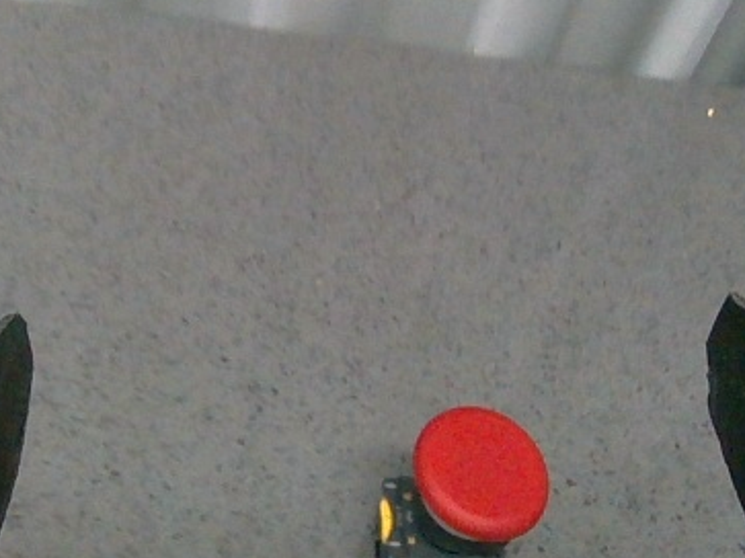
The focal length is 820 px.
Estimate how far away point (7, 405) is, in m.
0.090
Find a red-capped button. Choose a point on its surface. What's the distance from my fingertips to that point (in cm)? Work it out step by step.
Where the fingertips would meet: pixel (352, 334), depth ≈ 10.2 cm
Red-capped button: pixel (479, 468), depth ≈ 22.6 cm
Forward = object depth − fingertip depth = 22.6 − 10.2 = 12.4 cm
Right of the fingertips ≈ 4.6 cm
Down from the fingertips ≈ 6.4 cm
Distance = √(forward² + right² + down²) = √(12.4² + 4.6² + 6.4²) = 14.7 cm
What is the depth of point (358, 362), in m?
0.341
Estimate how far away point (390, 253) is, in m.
0.392
